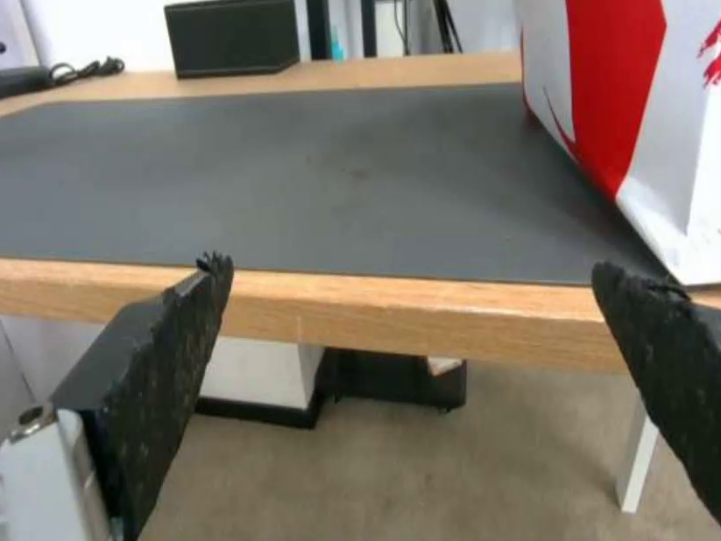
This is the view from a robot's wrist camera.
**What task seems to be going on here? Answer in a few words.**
Unclear; perhaps approaching a tabletop item.

**Could you check if the black box seen at (231, 33) is closer to the camera than 1 m?**
Yep

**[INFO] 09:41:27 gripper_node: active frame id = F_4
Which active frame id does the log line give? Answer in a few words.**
F_4

**Which is closer to the camera if you compare the surface at (471, 428) and the surface at (652, 243)?**
surface at (652, 243)

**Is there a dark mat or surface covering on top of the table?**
Yes, a dark grey covering lies on the tabletop.

**Depth of the surface at (709, 80) from the viewer? (Unit: meters)**
0.165

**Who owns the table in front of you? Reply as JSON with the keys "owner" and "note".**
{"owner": null, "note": "The photo can't show who owns the table."}

